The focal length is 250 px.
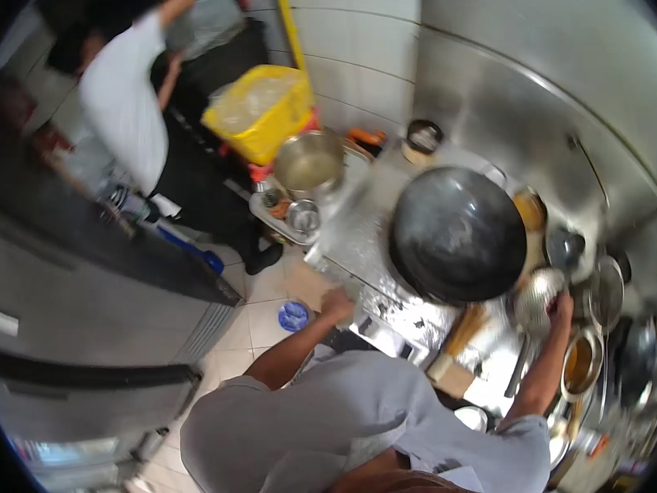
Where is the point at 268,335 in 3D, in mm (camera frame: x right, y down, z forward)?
(-381, 564, 1501)

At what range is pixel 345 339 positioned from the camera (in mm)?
1415

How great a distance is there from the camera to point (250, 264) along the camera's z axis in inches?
63.41

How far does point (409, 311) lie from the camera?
0.781 metres

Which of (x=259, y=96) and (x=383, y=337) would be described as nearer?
(x=383, y=337)

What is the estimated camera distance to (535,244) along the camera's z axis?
0.707 meters

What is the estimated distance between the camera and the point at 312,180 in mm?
995

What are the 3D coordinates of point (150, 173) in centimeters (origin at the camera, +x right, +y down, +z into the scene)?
(-56.7, -22.3, 62.8)

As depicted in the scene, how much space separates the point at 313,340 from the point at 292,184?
67.4 centimetres

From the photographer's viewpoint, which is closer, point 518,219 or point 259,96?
point 518,219

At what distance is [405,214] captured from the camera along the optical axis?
26.89 inches

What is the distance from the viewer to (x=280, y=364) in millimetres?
462

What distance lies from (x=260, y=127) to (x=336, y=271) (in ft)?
1.977

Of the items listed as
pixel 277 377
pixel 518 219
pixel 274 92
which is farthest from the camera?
pixel 274 92

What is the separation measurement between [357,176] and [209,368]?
1450mm

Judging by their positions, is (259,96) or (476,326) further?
(259,96)

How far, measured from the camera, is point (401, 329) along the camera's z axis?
757 millimetres

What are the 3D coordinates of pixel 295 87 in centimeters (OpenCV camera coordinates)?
(-13.4, -61.9, 84.3)

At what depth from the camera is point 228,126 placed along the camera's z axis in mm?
875

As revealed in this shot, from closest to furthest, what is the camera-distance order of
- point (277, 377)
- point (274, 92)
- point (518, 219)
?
point (277, 377) < point (518, 219) < point (274, 92)

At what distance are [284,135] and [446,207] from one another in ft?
2.277

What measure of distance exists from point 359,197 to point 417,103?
48.0 centimetres

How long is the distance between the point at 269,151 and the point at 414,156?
1.919ft
